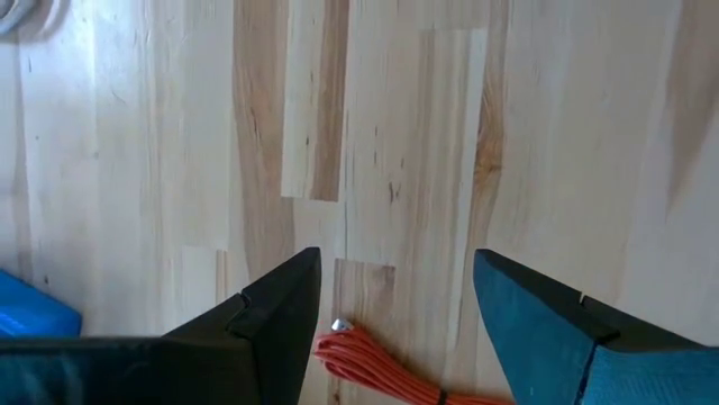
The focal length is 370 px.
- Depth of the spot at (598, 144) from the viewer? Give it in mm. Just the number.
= 206
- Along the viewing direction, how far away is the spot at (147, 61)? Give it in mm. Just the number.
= 285
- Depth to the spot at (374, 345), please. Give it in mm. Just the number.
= 249
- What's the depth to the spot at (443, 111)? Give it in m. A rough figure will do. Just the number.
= 0.23
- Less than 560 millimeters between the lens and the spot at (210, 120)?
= Yes.
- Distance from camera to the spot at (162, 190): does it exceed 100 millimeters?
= Yes.
